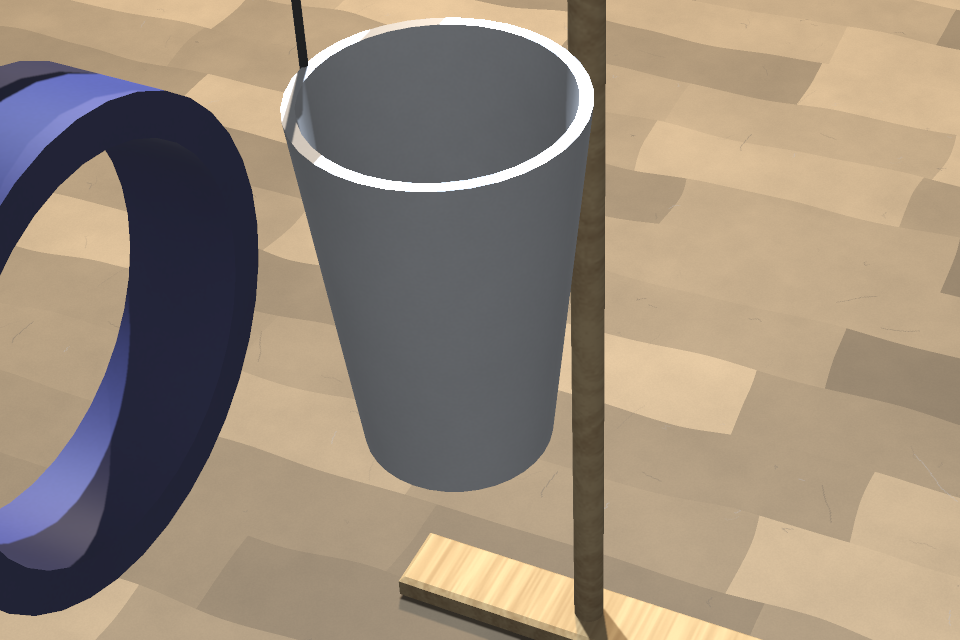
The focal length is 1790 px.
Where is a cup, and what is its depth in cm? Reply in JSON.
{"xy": [446, 254], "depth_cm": 36.6}
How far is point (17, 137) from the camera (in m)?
0.274
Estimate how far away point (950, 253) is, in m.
0.916
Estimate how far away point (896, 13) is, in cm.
109.7
